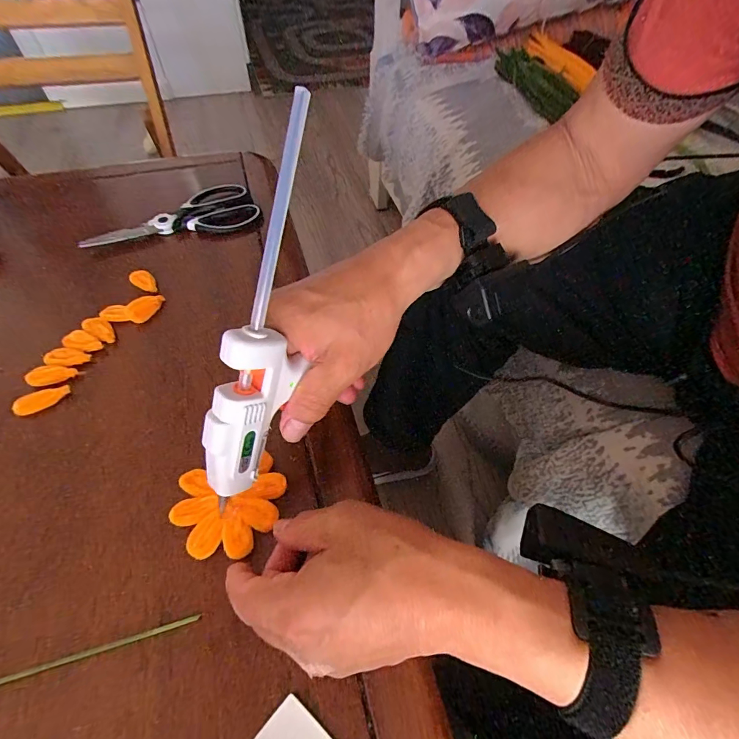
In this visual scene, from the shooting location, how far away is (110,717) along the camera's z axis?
0.750ft

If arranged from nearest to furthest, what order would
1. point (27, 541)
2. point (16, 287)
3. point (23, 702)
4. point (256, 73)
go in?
point (23, 702) < point (27, 541) < point (16, 287) < point (256, 73)

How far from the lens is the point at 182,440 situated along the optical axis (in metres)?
0.332

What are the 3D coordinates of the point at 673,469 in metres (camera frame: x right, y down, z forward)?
(0.298, 0.098, 0.387)

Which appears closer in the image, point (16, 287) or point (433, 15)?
point (16, 287)

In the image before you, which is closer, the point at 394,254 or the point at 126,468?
the point at 394,254

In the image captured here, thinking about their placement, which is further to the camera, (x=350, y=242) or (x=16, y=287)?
(x=350, y=242)

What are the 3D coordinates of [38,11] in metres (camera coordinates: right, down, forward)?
(-0.496, -0.537, 0.592)

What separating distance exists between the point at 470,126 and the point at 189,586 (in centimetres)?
73.3

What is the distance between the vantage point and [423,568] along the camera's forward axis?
200mm

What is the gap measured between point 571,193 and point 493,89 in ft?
1.813

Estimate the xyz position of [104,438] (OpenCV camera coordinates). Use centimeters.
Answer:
(-22.3, 5.8, 33.1)

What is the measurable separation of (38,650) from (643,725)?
1.081ft

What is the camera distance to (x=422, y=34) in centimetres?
72.1

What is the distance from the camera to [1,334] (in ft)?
1.466

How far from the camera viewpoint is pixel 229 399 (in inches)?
9.02

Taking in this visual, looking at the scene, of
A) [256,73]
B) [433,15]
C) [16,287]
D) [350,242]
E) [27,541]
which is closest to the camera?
[27,541]

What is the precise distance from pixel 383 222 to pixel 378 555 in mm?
1139

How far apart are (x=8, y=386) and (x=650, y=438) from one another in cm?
70.7

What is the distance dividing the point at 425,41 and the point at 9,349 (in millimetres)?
822

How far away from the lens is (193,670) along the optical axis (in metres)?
0.242

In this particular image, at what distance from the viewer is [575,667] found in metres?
0.175

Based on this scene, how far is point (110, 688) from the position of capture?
23.5cm
